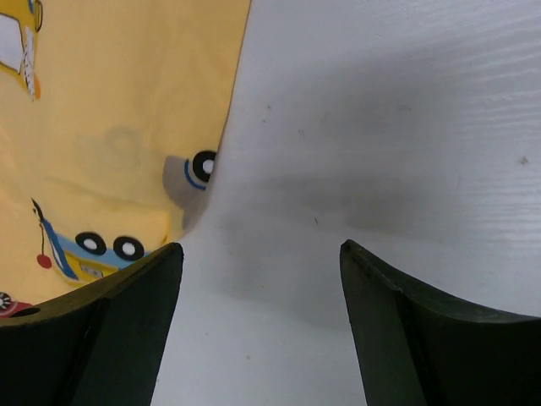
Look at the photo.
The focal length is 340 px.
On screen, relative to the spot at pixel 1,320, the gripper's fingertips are higher.
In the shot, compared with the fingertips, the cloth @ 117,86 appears higher.
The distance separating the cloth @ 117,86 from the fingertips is 4 inches.
